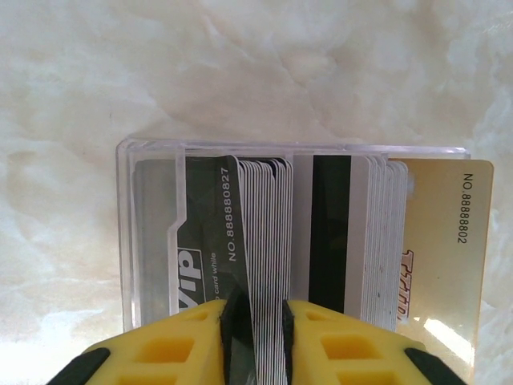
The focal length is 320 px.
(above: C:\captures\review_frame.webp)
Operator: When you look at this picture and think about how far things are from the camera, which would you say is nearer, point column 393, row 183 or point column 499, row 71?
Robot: point column 393, row 183
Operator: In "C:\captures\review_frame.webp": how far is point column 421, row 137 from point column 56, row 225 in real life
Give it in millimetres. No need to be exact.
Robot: 194
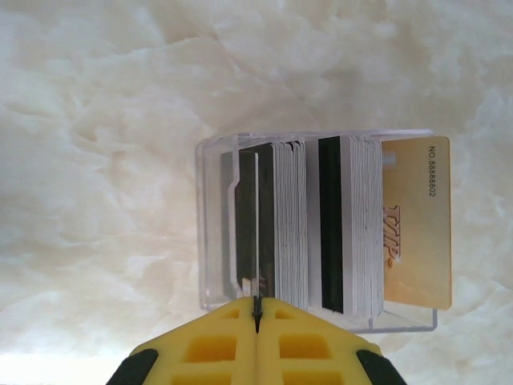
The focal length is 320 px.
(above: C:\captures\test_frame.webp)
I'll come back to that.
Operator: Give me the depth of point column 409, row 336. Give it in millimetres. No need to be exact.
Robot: 229
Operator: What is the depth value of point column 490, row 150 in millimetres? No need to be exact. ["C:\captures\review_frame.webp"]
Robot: 212
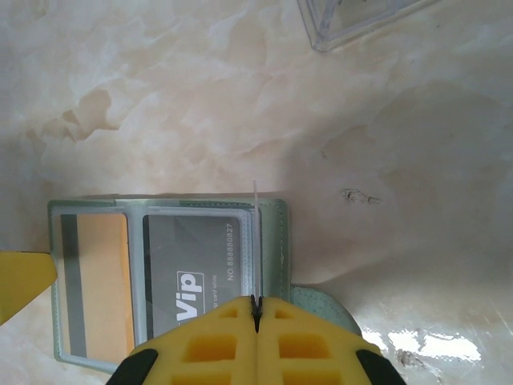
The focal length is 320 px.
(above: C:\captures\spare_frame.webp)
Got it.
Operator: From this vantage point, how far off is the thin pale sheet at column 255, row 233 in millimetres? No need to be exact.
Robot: 149
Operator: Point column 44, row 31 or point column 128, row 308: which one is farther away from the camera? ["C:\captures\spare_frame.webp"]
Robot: point column 44, row 31
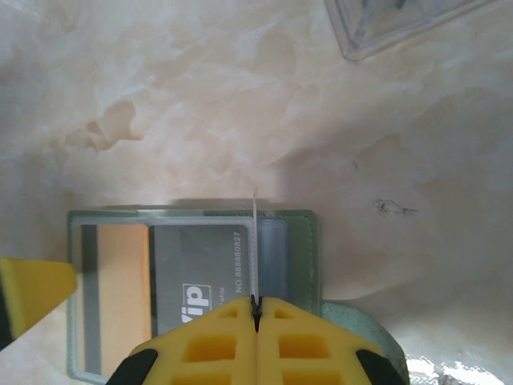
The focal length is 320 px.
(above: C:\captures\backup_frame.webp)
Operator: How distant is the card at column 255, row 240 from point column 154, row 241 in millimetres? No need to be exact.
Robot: 58
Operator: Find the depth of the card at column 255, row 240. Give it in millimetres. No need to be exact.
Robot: 142
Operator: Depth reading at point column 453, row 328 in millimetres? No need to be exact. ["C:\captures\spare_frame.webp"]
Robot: 125
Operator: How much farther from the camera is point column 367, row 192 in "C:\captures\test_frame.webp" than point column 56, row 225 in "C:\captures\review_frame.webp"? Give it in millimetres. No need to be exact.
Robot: 28
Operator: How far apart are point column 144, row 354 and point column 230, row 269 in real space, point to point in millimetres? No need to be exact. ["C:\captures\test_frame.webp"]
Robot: 138
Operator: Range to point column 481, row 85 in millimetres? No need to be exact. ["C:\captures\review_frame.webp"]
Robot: 202
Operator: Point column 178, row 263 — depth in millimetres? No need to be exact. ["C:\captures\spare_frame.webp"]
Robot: 158
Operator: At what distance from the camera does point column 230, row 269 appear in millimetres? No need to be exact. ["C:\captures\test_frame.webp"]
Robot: 199
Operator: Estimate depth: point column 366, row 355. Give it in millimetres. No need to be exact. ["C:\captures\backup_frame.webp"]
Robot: 61
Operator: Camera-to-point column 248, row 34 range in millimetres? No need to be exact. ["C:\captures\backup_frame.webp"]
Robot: 156
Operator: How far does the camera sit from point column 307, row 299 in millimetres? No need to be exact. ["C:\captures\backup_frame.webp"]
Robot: 140
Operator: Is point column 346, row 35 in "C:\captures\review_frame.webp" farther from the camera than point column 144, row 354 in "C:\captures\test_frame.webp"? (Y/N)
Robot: Y
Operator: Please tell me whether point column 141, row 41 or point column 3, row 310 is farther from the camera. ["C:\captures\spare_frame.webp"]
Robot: point column 141, row 41
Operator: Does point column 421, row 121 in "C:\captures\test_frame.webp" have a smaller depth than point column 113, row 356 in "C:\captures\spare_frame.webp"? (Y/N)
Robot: N
